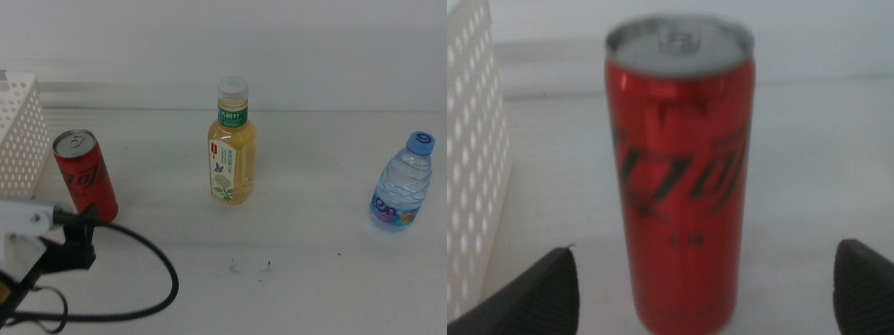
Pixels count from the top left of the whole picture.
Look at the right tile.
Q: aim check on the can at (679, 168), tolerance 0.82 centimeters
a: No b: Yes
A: a
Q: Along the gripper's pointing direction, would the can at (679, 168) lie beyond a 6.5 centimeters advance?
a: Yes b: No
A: b
